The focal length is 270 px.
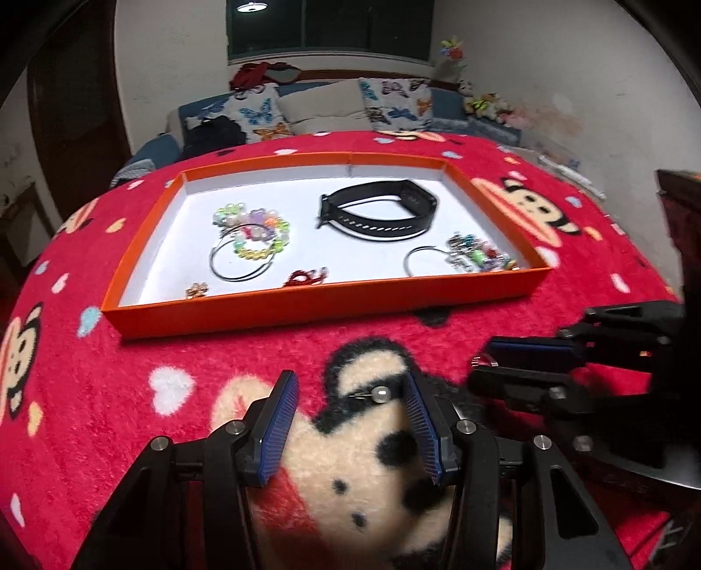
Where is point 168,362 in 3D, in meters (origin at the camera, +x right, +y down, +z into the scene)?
(-0.104, 0.032, 0.125)

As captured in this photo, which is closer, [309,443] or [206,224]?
[309,443]

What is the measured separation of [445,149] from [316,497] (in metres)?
0.48

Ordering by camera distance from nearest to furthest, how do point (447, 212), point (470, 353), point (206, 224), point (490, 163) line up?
point (470, 353), point (206, 224), point (447, 212), point (490, 163)

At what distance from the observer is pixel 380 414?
117mm

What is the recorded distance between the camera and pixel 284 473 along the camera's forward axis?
0.10 meters

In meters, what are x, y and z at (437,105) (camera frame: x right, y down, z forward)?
(0.691, -1.609, 1.652)

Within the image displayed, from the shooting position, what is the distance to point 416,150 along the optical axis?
1.171ft

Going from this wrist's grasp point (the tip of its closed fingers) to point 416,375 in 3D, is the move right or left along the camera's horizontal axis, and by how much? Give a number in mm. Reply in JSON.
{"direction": "right", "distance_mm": 28}

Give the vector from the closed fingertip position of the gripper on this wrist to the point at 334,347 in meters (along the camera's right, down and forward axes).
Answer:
(-0.008, -0.013, 0.009)

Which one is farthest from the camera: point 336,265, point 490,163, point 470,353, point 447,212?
point 490,163

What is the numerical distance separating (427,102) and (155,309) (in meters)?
2.18

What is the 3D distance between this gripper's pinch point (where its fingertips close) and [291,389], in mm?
33

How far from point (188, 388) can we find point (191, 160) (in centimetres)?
40.1

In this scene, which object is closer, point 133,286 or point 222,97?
point 133,286

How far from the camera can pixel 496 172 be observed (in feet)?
1.11

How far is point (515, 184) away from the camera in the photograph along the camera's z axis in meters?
0.32

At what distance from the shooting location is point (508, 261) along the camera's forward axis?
184mm

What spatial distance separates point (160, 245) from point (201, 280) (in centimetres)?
7.0

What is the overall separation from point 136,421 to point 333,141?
1.381 feet

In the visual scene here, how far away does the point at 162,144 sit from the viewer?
1.02m

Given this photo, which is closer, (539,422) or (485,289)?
(539,422)

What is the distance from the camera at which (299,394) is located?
4.77 inches

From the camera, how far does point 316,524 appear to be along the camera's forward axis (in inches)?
3.25

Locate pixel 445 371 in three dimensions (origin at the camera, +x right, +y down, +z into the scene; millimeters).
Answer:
(49, 35, 132)

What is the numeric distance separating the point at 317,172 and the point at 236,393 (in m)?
0.23

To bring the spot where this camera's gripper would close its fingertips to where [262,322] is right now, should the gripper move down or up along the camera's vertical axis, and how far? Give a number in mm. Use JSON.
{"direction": "up", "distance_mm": 26}
